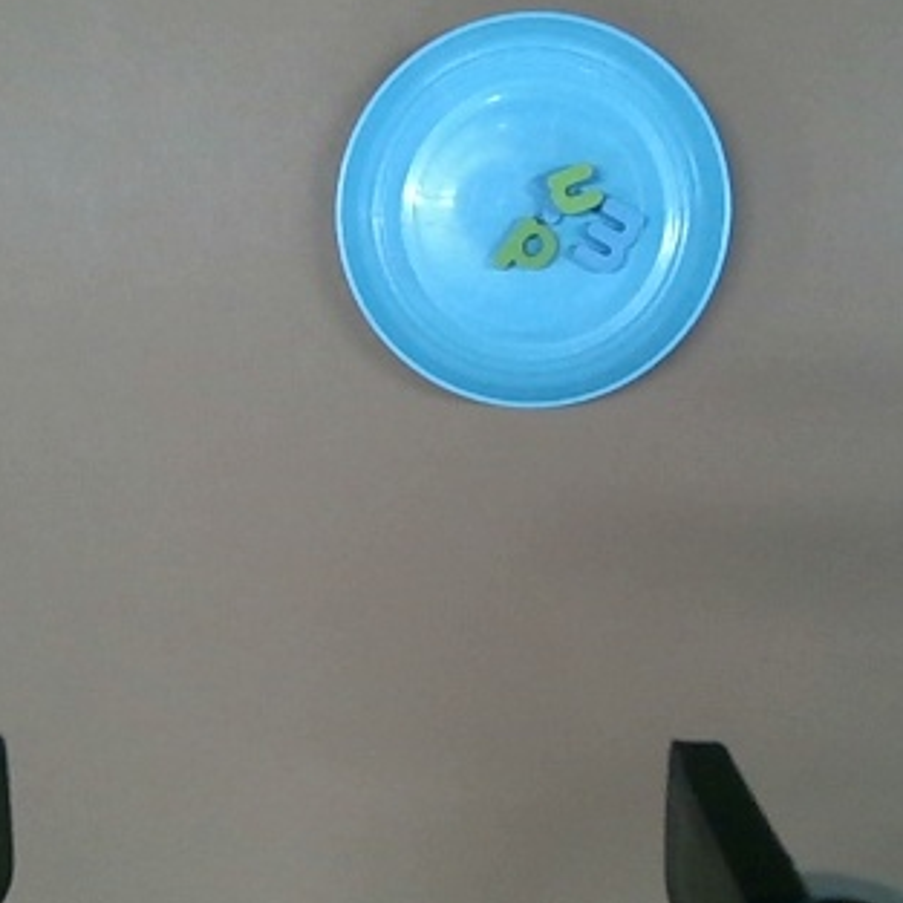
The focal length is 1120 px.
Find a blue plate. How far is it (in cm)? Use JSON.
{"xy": [428, 284], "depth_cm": 59.4}
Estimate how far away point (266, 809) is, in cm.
64.3
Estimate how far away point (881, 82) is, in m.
0.572
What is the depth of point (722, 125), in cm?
58.1
